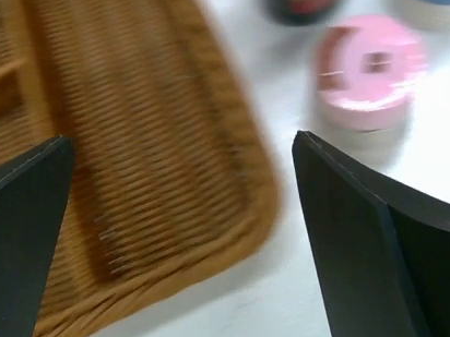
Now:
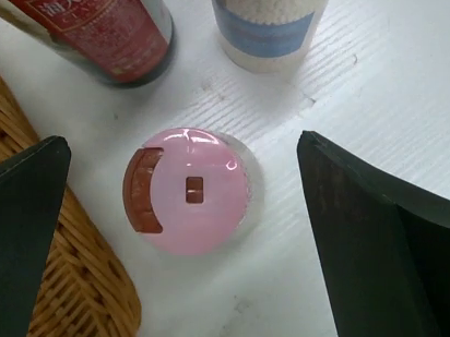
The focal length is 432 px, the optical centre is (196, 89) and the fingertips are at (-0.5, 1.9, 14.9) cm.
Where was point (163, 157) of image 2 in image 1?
[361, 33]
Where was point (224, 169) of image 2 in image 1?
[408, 52]
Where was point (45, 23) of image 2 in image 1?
out of view
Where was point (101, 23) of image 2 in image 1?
out of view
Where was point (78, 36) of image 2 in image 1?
out of view
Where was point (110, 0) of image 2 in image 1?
out of view
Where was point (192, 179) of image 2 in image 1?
[380, 54]
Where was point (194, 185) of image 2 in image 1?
[385, 59]
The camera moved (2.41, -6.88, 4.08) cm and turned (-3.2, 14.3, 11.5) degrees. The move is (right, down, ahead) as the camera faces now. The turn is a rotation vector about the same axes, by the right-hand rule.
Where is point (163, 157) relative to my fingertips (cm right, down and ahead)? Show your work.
Match in image 1: (361, 33)
Lens distortion: small
Without the rotation = (361, 33) rotated by (3.2, -14.3, -11.5) degrees = (232, -8)
Shift in y = -8 − 157 = -165 px
Pixels from centre = -8 − 89 = -97 px
Depth = (focal length × move down − pixels from centre × move ahead) ÷ shift = (432 × (-6.88) − (-97) × 4.08) ÷ (-165) = (-2972.16 − (-395.76)) ÷ (-165) = -2576.4 ÷ (-165) = 15.6 cm
Right of the camera = (x − centre x) × depth ÷ focal length = (163 − 196) × 15.6 ÷ 432 = -1.2 cm
Down from the camera = (y − centre y) × depth ÷ focal length = (157 − 89) × 15.6 ÷ 432 = 2.5 cm
From the fingertips = (right, down, depth) − fingertips = (-1.2, 2.5, 15.6) − (-0.5, 1.9, 14.9) = (-0.7, 0.6, 0.7) cm
Between the fingers? yes
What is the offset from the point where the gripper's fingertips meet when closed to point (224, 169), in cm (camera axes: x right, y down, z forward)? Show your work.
Match in image 1: (408, 52)
Lens distortion: small
Without the rotation = (408, 52) rotated by (3.2, -14.3, -11.5) degrees = (276, 3)
Shift in y = 3 − 169 = -166 px
Pixels from centre = 3 − 89 = -86 px
Depth = (focal length × move down − pixels from centre × move ahead) ÷ shift = (432 × (-6.88) − (-86) × 4.08) ÷ (-166) = (-2972.16 − (-350.88)) ÷ (-166) = -2621.28 ÷ (-166) = 15.8 cm
Right of the camera = (x − centre x) × depth ÷ focal length = (224 − 196) × 15.8 ÷ 432 = 1.0 cm
Down from the camera = (y − centre y) × depth ÷ focal length = (169 − 89) × 15.8 ÷ 432 = 2.9 cm
From the fingertips = (right, down, depth) − fingertips = (1.0, 2.9, 15.8) − (-0.5, 1.9, 14.9) = (1.5, 1.0, 0.9) cm
Between the fingers? maybe
